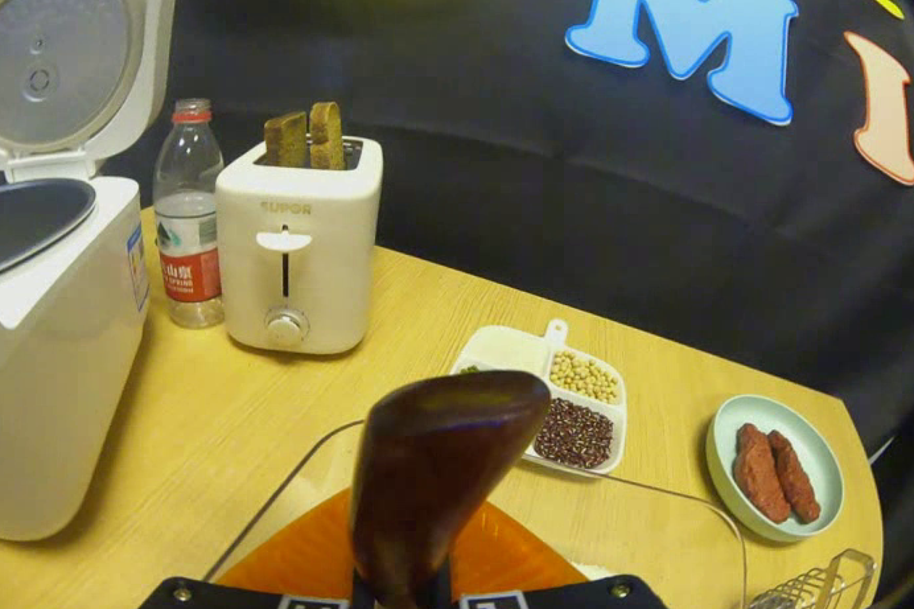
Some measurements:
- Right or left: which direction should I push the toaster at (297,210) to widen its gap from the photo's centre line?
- left
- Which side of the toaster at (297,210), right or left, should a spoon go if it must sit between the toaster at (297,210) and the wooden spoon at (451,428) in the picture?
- right
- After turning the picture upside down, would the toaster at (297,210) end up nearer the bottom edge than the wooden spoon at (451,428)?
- yes
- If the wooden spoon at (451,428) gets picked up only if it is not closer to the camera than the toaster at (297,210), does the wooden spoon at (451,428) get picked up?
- no
